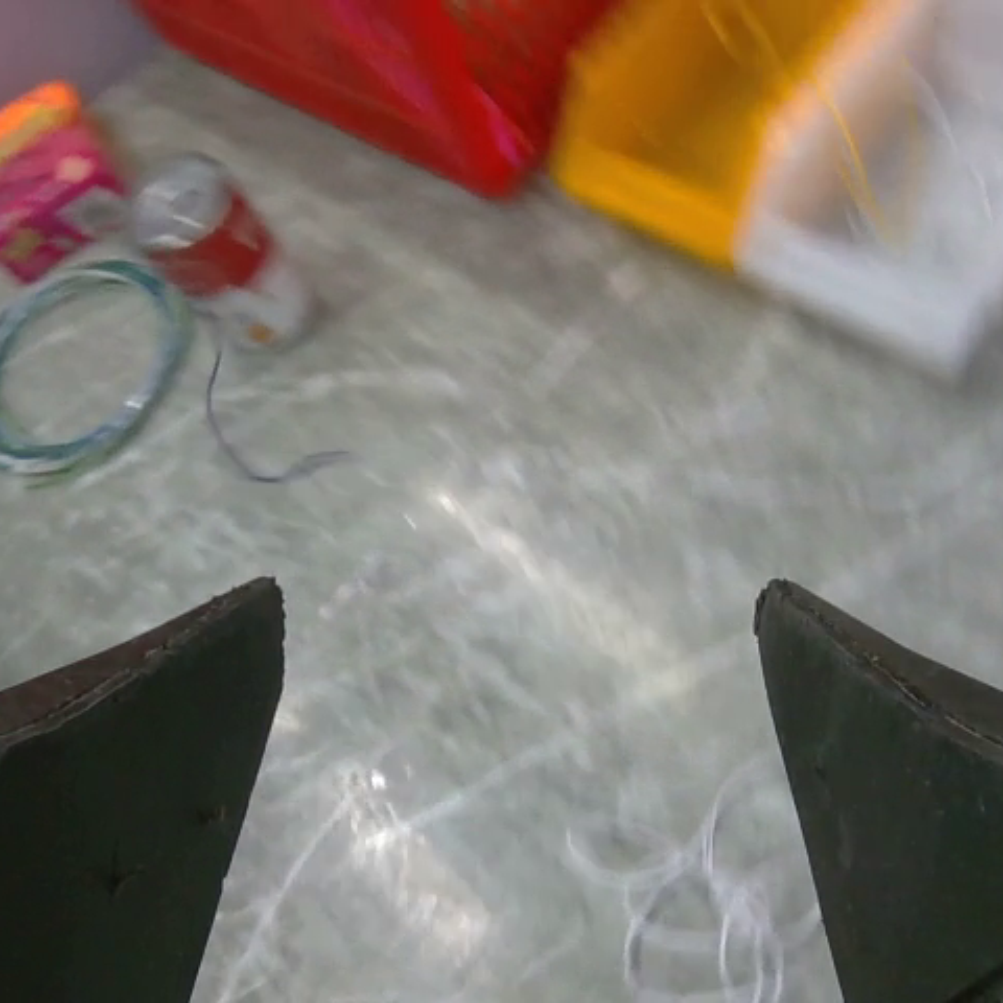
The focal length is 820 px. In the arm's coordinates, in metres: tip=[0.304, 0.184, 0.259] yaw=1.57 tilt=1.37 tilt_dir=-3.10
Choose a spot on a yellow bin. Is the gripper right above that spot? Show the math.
Yellow bin: at (715, 113)
Spot straight below the gripper: (656, 795)
Error right in the image ≈ 0.061 m
Error up in the image ≈ 0.392 m
Image right, in the arm's axes = (cos(yaw), sin(yaw)) = (cos(1.57), sin(1.57)) = (0.001, 1.000)
Image up, in the arm's axes = (-sin(yaw), cos(yaw)) = (-1.000, 0.001)
Move = error right * image right + error up * image up = 0.061 * (0.001, 1.000) + 0.392 * (-1.000, 0.001) = (-0.392, 0.061) m
Target = tip + move = (0.304, 0.184) + (-0.392, 0.061) = (-0.088, 0.245) m
Distance to move = sqrt((-0.392)^2 + 0.061^2) = 0.397 m
Lined up (within 0.02 m)? 0.397 >= 0.02, so no
